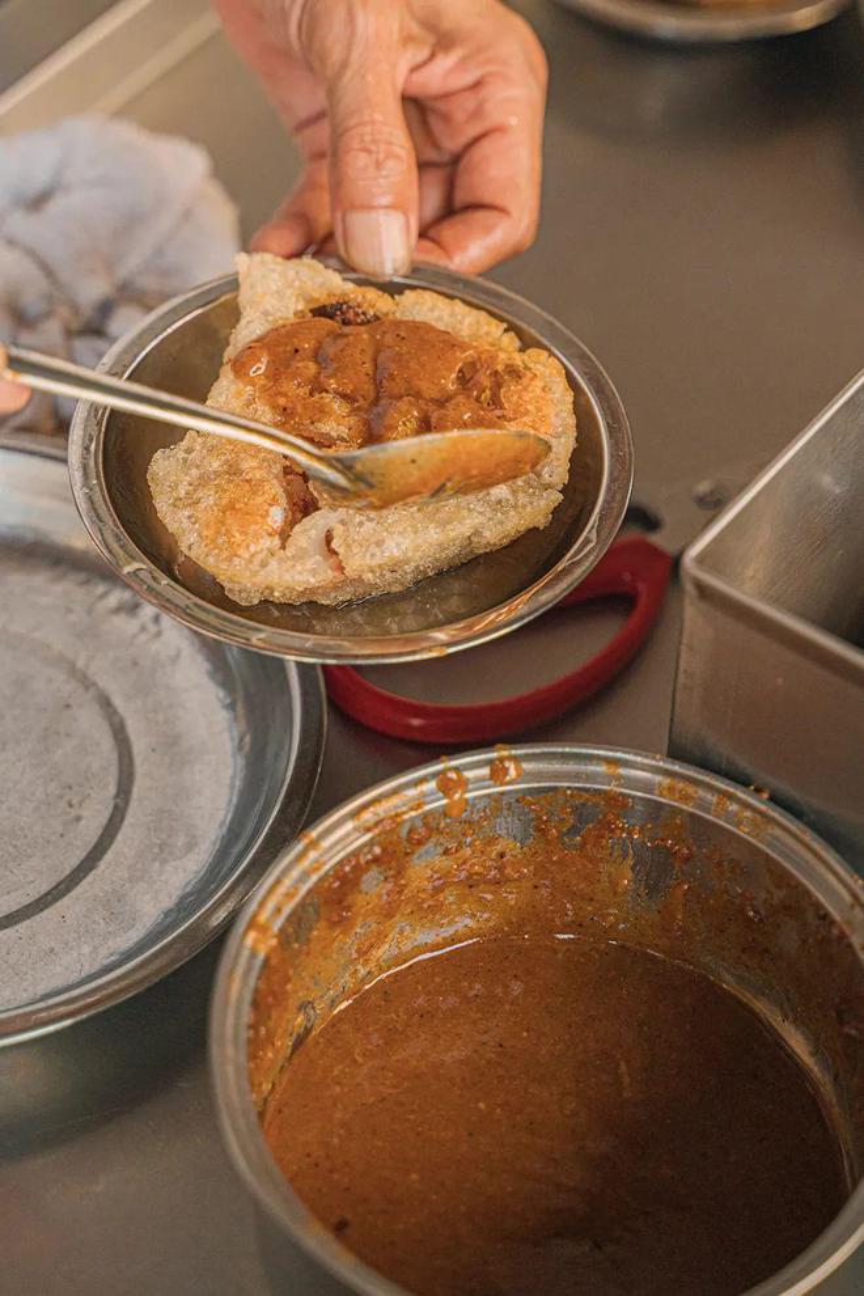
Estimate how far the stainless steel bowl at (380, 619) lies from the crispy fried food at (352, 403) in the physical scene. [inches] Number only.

2.2

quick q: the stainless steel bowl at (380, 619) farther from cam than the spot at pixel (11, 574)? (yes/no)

no

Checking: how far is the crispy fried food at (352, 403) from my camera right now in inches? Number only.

20.8

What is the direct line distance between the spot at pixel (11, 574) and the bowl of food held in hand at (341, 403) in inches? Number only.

5.7

